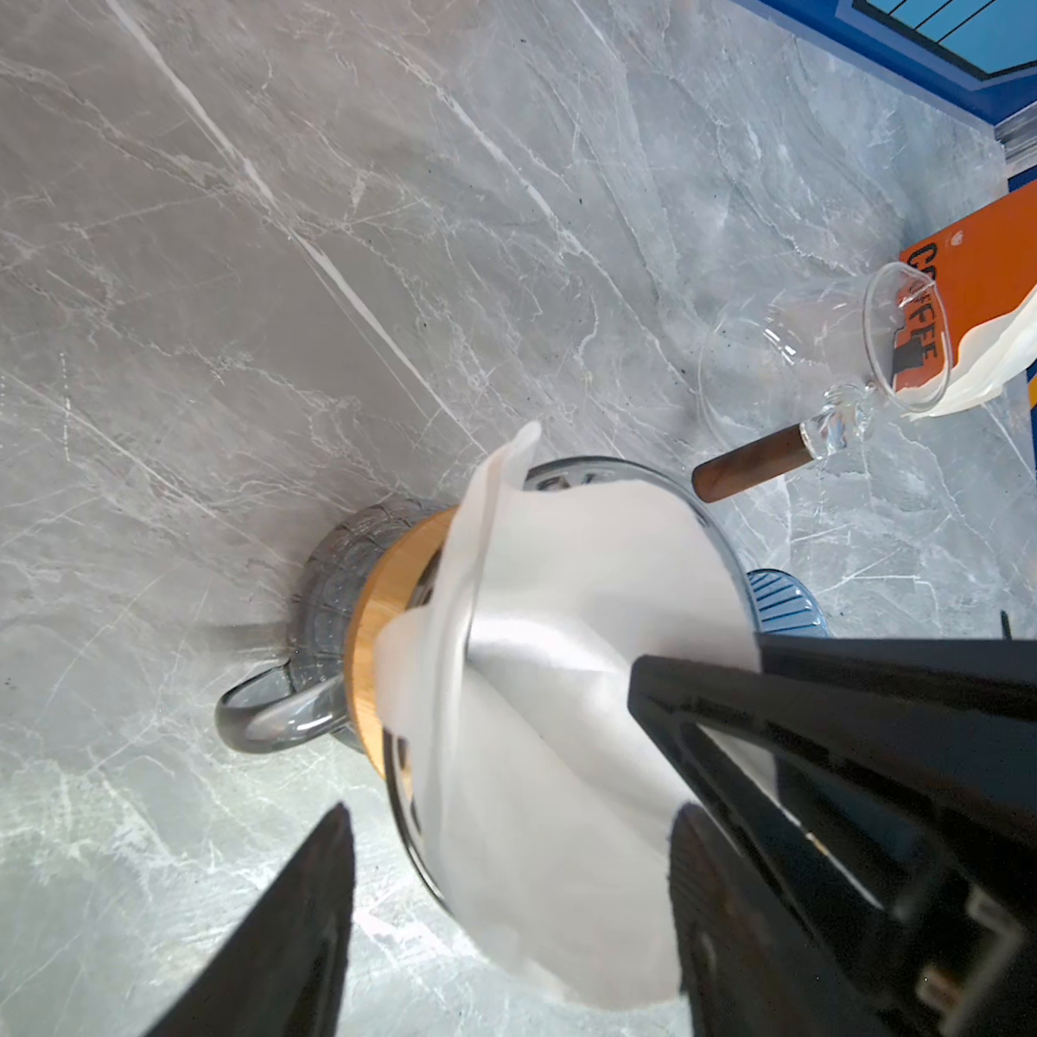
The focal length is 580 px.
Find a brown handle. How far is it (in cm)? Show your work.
Position in the image: (765, 459)
Endpoints: (694, 489), (803, 442)
Span in the image = √((803 - 694)² + (489 - 442)²) = 119 px
True span ≈ 6.0 cm
Distance = focal length · true span / span in the image = 580 · 6.0 / 119 = 29.2 cm
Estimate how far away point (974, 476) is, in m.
0.533
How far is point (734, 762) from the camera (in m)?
0.124
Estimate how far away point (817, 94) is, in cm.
46.9
